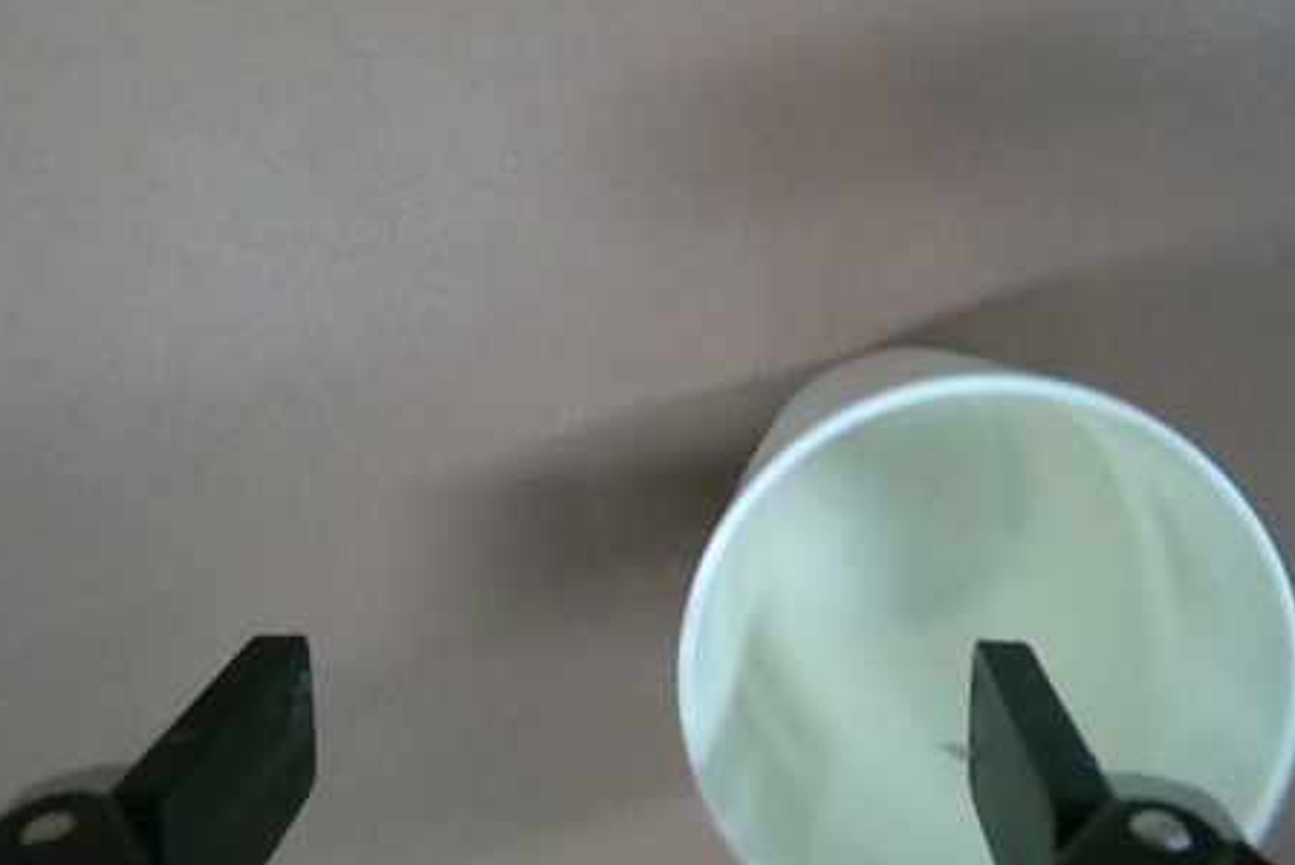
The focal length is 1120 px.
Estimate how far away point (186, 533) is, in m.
0.22
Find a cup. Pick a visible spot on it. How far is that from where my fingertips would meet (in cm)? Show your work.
Where the fingertips would meet: at (641, 702), depth ≈ 16.4 cm
Cup: at (929, 504), depth ≈ 21.8 cm
Ahead = object depth - fingertip depth = 21.8 - 16.4 = 5.4 cm
Right of the fingertips ≈ 5.3 cm
Down from the fingertips ≈ -1.8 cm
Total distance = sqrt(ahead^2 + right^2 + down^2) = sqrt(5.4^2 + 5.3^2 + (-1.8)^2) = 7.8 cm
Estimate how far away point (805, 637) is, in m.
0.21
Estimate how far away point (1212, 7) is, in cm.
20.7
